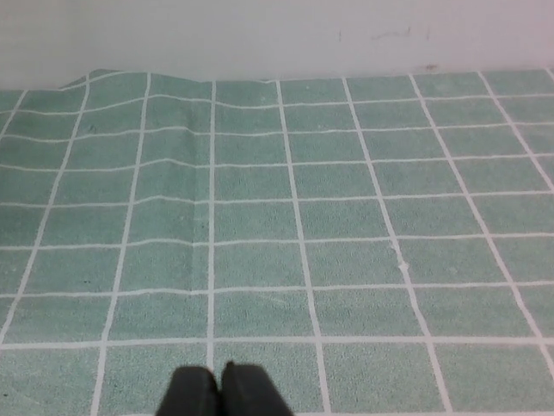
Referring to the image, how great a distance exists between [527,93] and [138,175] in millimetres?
282

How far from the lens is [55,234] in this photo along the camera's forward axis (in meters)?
0.424

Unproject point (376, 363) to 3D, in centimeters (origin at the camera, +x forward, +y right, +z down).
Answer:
(34.6, 4.3, 6.8)

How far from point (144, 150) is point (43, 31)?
13.7 centimetres

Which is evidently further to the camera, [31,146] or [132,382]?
[31,146]

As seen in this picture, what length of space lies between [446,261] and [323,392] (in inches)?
4.48

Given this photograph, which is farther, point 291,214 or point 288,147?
point 288,147

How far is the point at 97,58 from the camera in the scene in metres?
0.574

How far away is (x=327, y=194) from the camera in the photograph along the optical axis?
18.14 inches

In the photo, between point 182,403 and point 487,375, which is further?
point 487,375

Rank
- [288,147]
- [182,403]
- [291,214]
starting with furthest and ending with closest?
[288,147]
[291,214]
[182,403]

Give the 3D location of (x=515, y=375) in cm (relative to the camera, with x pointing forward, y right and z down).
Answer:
(34.3, 10.0, 7.1)

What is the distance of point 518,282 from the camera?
1.296 feet

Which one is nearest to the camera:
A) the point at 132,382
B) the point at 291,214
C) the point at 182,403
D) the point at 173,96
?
the point at 182,403

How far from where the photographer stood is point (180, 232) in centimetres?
42.7

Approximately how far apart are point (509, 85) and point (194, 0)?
23.3cm

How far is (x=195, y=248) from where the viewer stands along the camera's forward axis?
41.4 cm

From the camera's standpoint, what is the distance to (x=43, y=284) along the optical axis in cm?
38.7

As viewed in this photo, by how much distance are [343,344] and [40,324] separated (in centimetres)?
14.3

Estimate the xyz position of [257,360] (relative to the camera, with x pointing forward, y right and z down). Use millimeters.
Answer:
(345, -9, 68)

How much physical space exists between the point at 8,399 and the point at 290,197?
201 millimetres

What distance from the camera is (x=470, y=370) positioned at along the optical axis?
0.344m

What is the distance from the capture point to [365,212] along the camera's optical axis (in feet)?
1.460
